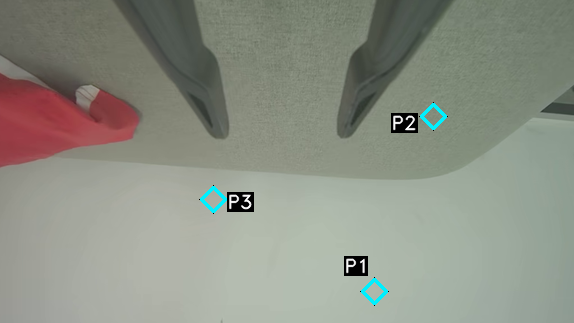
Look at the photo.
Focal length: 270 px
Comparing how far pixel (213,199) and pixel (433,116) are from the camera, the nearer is pixel (433,116).
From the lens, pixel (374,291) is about 55 cm away.
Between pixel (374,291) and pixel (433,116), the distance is 39 cm.
